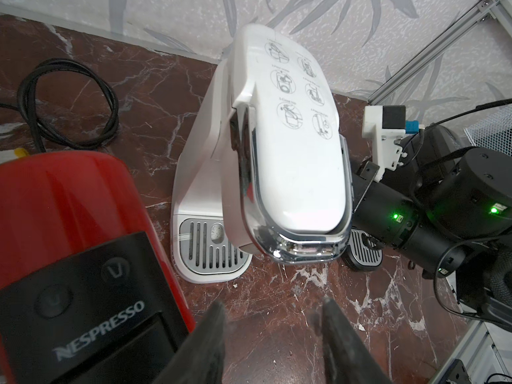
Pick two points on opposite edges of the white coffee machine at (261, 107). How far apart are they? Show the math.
True size ≈ 17.9 cm
Edges: (261, 25), (261, 252)
Size in the image = 252 - 25 = 227 px
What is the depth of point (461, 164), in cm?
19.0
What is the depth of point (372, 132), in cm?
27.1
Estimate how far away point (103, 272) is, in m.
0.10
